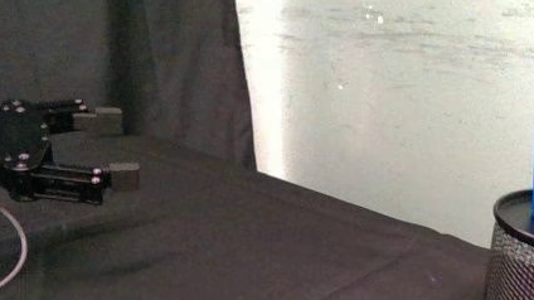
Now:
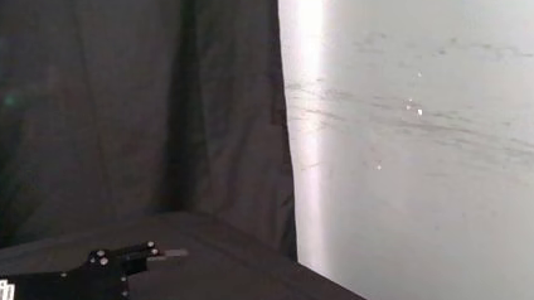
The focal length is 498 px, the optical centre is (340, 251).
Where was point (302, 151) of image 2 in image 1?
[260, 81]
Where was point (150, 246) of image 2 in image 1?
[78, 103]
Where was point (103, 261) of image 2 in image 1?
[20, 109]
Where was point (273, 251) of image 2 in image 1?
[229, 162]
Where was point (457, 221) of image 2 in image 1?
[423, 134]
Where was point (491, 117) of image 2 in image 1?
[455, 15]
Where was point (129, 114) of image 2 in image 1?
[63, 21]
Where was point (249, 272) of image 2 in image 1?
[203, 179]
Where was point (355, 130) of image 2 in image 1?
[314, 49]
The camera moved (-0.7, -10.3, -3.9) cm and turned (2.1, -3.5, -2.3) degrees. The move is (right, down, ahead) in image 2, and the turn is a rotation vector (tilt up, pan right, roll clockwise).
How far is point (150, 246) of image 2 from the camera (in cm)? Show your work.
Same point in image 1: (78, 103)
Lens distortion: small
Without the rotation = (78, 103) rotated by (-2.1, 3.5, 2.3) degrees = (124, 117)
Parallax in y = 117 - 246 = -129 px
Pixels from centre = 117 - 251 = -134 px
Depth = (focal length * move down - pixels from centre * move ahead) / parallax = (498 * (-10.3) - (-134) * (-3.9)) / (-129) = (-5129.4 - 522.6) / (-129) = -5652 / (-129) = 43.8 cm
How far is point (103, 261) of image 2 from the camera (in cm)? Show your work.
Same point in image 1: (20, 109)
Lens distortion: small
Without the rotation = (20, 109) rotated by (-2.1, 3.5, 2.3) degrees = (70, 122)
Parallax in y = 122 - 261 = -139 px
Pixels from centre = 122 - 251 = -129 px
Depth = (focal length * move down - pixels from centre * move ahead) / parallax = (498 * (-10.3) - (-129) * (-3.9)) / (-139) = (-5129.4 - 503.1) / (-139) = -5632.5 / (-139) = 40.5 cm
